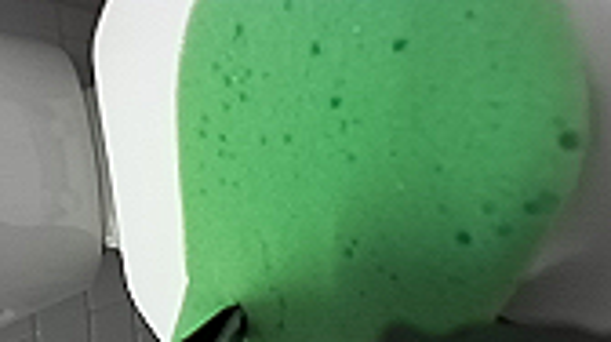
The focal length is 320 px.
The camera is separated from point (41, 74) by 309 millimeters.
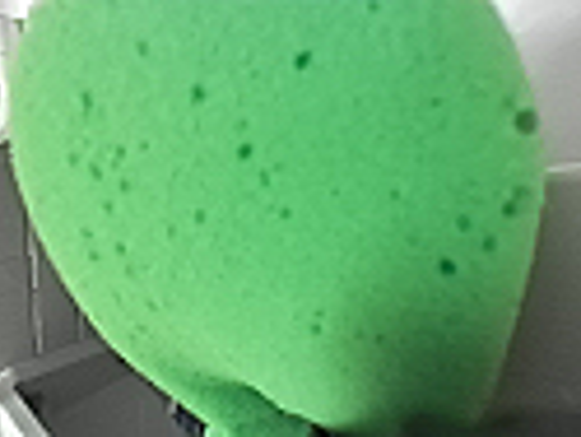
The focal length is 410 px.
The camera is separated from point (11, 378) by 738 millimeters.
